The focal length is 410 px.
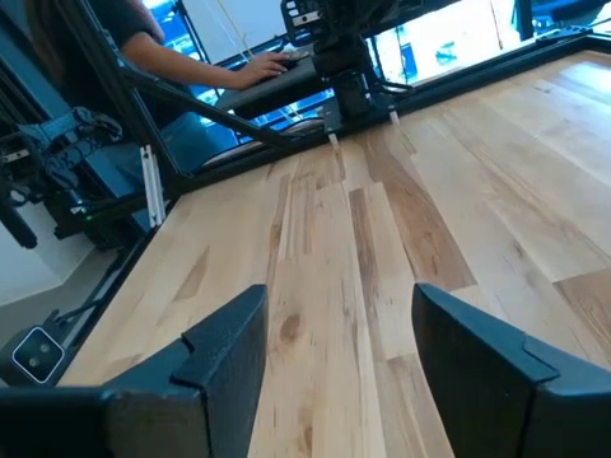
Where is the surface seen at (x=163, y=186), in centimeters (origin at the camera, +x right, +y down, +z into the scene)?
(-26.5, -7.9, 77.2)

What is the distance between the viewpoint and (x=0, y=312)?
2.995 metres

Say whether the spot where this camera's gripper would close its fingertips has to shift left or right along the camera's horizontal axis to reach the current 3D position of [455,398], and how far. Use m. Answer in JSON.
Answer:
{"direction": "right", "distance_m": 0.019}

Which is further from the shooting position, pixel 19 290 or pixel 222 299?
pixel 19 290

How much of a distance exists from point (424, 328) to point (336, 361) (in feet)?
0.701

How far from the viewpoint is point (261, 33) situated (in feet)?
10.078

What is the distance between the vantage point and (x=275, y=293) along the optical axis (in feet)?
1.307

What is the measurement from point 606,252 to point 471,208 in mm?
125

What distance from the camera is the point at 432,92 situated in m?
0.692

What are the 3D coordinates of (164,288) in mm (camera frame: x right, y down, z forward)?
(-167, 70, 490)

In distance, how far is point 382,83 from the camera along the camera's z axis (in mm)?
717

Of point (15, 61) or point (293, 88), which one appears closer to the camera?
point (293, 88)

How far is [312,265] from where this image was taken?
41.6 centimetres

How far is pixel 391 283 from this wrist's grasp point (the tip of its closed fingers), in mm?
248

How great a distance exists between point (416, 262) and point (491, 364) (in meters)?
0.297

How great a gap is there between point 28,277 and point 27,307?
224 millimetres

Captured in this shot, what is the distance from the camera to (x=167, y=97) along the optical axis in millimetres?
698

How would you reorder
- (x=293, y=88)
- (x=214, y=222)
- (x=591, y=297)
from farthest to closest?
(x=293, y=88)
(x=214, y=222)
(x=591, y=297)

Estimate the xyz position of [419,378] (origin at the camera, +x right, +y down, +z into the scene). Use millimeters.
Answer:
(72, 95, 261)

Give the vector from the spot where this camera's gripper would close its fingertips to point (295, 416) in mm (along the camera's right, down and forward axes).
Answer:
(-17, 105, 162)

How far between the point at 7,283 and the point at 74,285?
521 millimetres

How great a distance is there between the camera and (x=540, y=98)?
1.807 feet

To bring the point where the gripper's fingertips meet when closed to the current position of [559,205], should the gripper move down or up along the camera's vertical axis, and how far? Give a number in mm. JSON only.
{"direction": "up", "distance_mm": 39}

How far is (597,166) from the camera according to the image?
378 mm

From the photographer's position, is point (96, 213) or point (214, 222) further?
point (96, 213)

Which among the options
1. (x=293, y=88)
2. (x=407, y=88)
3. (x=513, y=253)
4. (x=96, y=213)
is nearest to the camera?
(x=513, y=253)

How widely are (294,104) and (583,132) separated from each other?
2.491 feet
